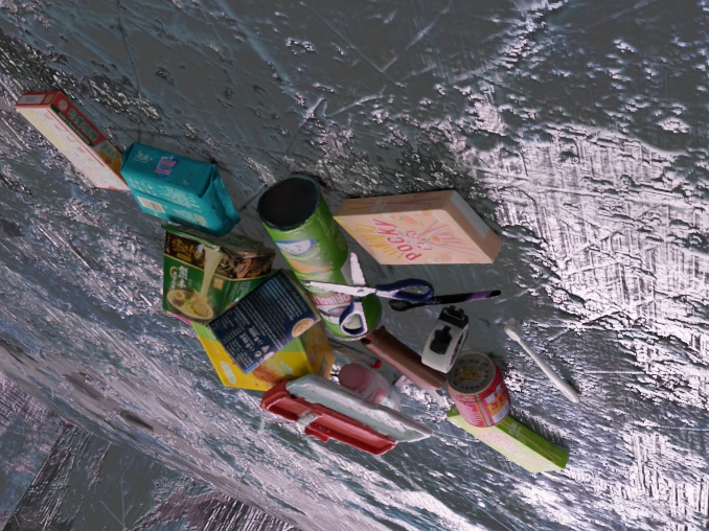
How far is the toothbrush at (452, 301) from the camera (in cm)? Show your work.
Edge pixels: (390, 306), (501, 293)
Actual size across the line of sight ≈ 12.4 cm
Size in pixels = sqrt((501 - 390)^2 + (306 - 293)^2) = 112 px
Focal length ≈ 960 px
Distance = focal length * actual size / size in pixels = 960 * 12.4 / 112 = 106.3 cm
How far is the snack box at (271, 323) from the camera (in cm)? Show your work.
Edge pixels: (214, 369), (318, 314)
Actual size across the line of sight ≈ 15.8 cm
Size in pixels = sqrt((318 - 214)^2 + (369 - 314)^2) = 118 px
Distance = focal length * actual size / size in pixels = 960 * 15.8 / 118 = 128.5 cm
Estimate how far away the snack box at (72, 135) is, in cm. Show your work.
Edge pixels: (29, 91), (129, 190)
Actual size across the line of sight ≈ 17.0 cm
Size in pixels = sqrt((129 - 29)^2 + (190 - 91)^2) = 141 px
Distance = focal length * actual size / size in pixels = 960 * 17.0 / 141 = 115.7 cm
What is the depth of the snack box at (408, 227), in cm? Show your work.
Edge pixels: (343, 228), (488, 226)
Actual size across the line of sight ≈ 14.2 cm
Size in pixels = sqrt((488 - 343)^2 + (228 - 226)^2) = 145 px
Distance = focal length * actual size / size in pixels = 960 * 14.2 / 145 = 94.0 cm
